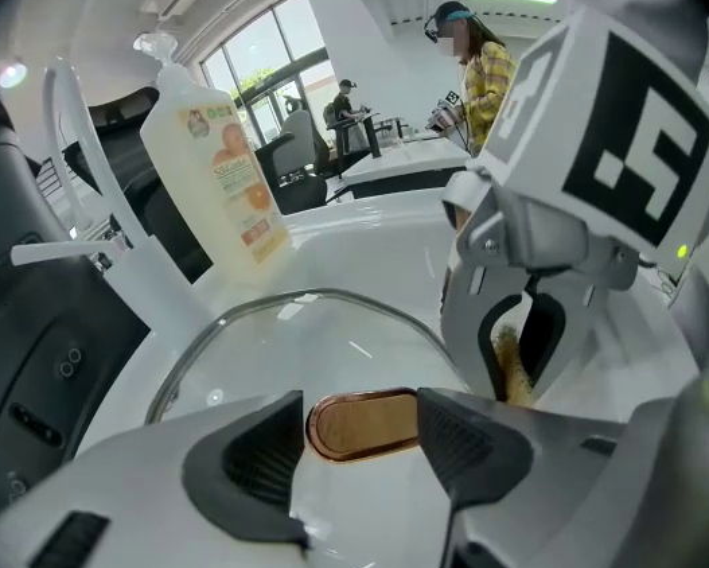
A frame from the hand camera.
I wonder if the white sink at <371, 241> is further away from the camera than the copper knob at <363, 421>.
Yes.
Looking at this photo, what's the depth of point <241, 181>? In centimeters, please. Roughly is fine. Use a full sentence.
Along the camera's viewing axis, point <241, 181> is 20 cm out.
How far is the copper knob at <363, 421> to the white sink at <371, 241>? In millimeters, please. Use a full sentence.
A straight line from the copper knob at <363, 421> to the white sink at <371, 241> would be 230 mm long.
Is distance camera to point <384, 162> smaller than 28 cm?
No.
